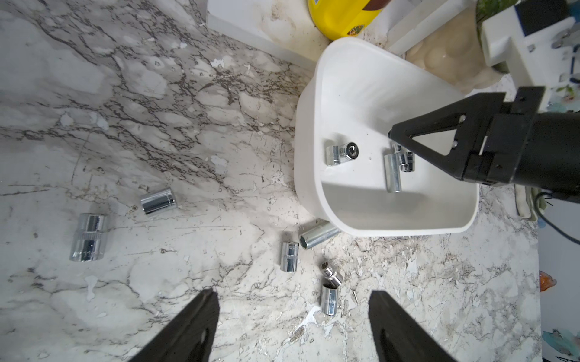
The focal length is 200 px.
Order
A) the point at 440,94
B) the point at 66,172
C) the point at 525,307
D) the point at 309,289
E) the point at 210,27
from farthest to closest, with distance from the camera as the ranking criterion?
the point at 525,307 → the point at 440,94 → the point at 309,289 → the point at 210,27 → the point at 66,172

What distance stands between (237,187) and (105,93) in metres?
0.120

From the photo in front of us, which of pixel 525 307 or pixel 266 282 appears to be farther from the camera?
pixel 525 307

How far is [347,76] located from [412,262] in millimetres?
256

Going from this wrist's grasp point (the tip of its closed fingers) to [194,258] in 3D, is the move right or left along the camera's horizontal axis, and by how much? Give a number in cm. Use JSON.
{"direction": "left", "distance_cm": 8.4}

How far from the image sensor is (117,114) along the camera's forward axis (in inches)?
6.20

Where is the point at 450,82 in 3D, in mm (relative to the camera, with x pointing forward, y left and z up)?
(253, -197, 119)

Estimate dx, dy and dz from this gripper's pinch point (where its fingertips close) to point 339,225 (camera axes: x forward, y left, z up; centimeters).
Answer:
(6.6, -3.7, 2.0)

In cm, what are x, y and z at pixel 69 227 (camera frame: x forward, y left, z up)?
(14.2, 15.7, -2.8)

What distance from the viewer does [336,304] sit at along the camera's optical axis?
216mm

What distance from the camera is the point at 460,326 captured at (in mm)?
341

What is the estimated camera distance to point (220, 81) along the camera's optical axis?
19.2 cm

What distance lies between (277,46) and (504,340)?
2.103ft

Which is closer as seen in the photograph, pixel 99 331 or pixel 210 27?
pixel 99 331

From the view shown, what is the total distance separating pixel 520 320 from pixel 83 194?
75.8 cm

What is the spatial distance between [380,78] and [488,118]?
4.14 inches

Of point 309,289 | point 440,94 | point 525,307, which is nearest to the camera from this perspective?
point 309,289

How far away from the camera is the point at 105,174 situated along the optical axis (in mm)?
152

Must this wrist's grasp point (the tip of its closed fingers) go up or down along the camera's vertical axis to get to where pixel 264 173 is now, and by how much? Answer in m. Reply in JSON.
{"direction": "up", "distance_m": 0.061}

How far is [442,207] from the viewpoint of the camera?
0.280 meters

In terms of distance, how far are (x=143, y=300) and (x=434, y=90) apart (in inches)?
13.94

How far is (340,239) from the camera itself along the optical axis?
0.243 meters

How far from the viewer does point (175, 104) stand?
0.175 m

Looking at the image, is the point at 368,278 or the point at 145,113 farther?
the point at 368,278

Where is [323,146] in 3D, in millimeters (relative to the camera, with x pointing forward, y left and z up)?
(235, -35, 41)

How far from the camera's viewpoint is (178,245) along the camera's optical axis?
0.558 feet

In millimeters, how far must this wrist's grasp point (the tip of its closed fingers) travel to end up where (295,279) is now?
127
